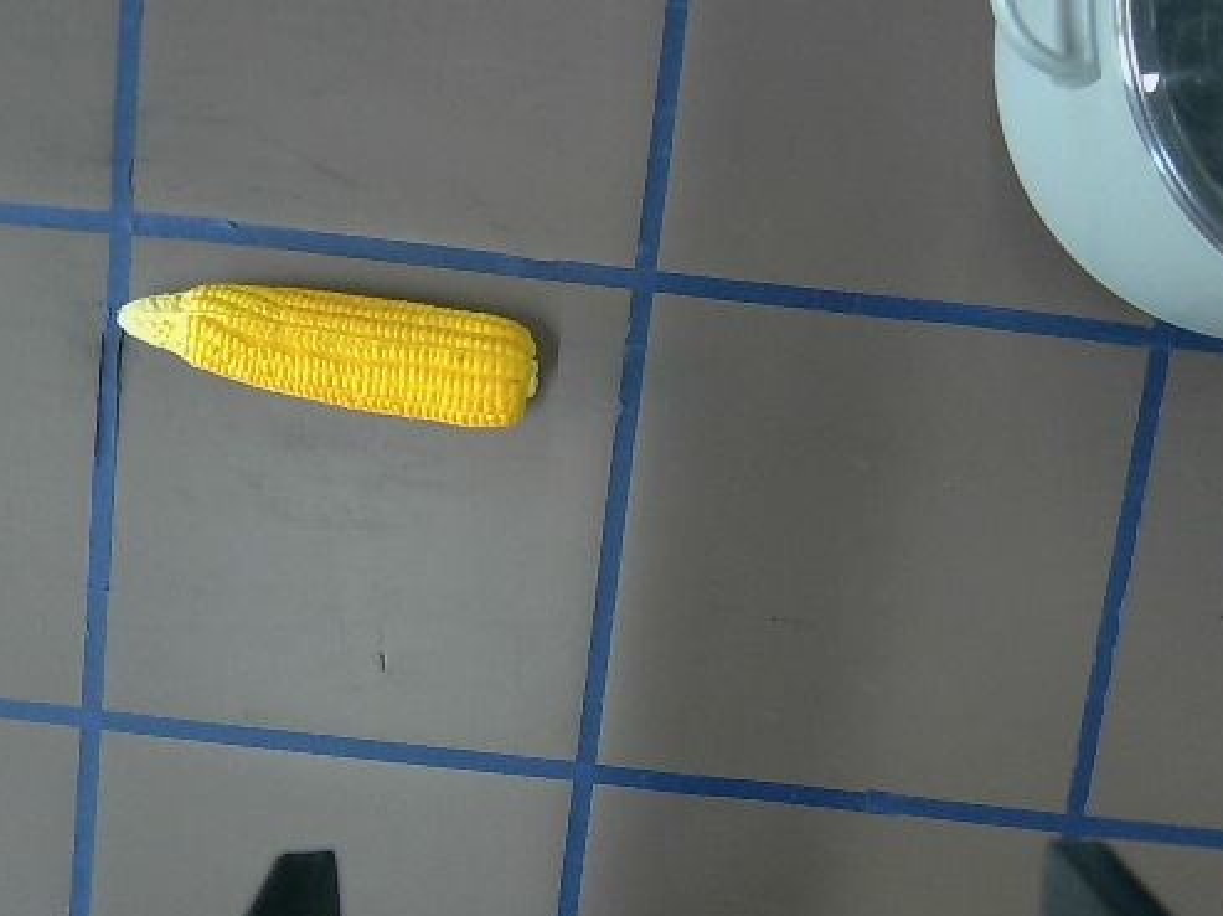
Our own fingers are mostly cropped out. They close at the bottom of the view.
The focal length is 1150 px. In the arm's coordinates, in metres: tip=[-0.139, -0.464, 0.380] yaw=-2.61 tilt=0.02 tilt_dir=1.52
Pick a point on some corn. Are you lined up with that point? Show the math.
Corn: pixel (455, 368)
Spot straight below the gripper: (628, 483)
Error right in the picture ≈ -0.075 m
Error up in the picture ≈ 0.057 m
Picture right, in the arm's axes = (cos(yaw), sin(yaw)) = (cos(-2.61), sin(-2.61)) = (-0.862, -0.507)
Picture up, in the arm's axes = (-sin(yaw), cos(yaw)) = (0.507, -0.862)
Move = error right · picture right + error up · picture up = -0.075 · (-0.862, -0.507) + 0.057 · (0.507, -0.862) = (0.094, -0.011) m
New position = tip + move = (-0.139, -0.464) + (0.094, -0.011) = (-0.045, -0.475) m
Length of the move = √(0.094² + (-0.011)²) = 0.095 m
Lined up (within 0.02 m)? 0.095 ≥ 0.02, so no
